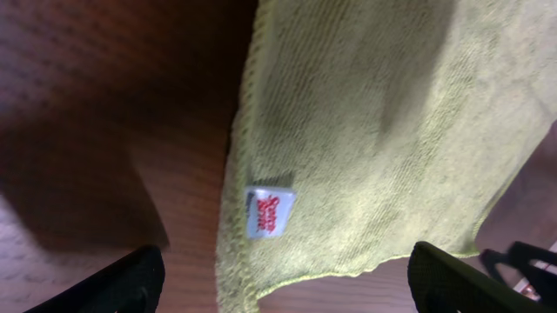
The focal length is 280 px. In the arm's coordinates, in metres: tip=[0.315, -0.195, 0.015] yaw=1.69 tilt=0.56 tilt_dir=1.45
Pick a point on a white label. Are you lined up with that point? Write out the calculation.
White label: at (270, 200)
Where the gripper would land: (256, 225)
Gap right in the image ≈ 0.007 m
Gap up in the image ≈ 0.009 m
Image right, in the arm's axes = (cos(yaw), sin(yaw)) = (cos(1.69), sin(1.69)) = (-0.119, 0.993)
Image up, in the arm's axes = (-sin(yaw), cos(yaw)) = (-0.993, -0.119)
Move = gap right · image right + gap up · image up = 0.007 · (-0.119, 0.993) + 0.009 · (-0.993, -0.119) = (-0.010, 0.006) m
New position = tip + move = (0.315, -0.195) + (-0.010, 0.006) = (0.305, -0.189) m
Distance to move = √((-0.010)² + 0.006²) = 0.012 m
Lined up (within 0.02 m)? 0.012 < 0.02, so yes
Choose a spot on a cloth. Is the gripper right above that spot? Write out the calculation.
Cloth: at (395, 116)
Where the gripper would land: (256, 225)
Gap right in the image ≈ 0.078 m
Gap up in the image ≈ 0.024 m
Image right, in the arm's axes = (cos(yaw), sin(yaw)) = (cos(1.69), sin(1.69)) = (-0.119, 0.993)
Image up, in the arm's axes = (-sin(yaw), cos(yaw)) = (-0.993, -0.119)
Move = gap right · image right + gap up · image up = 0.078 · (-0.119, 0.993) + 0.024 · (-0.993, -0.119) = (-0.033, 0.075) m
New position = tip + move = (0.315, -0.195) + (-0.033, 0.075) = (0.282, -0.120) m
Distance to move = √((-0.033)² + 0.075²) = 0.082 m
Lined up (within 0.02 m)? 0.082 ≥ 0.02, so no
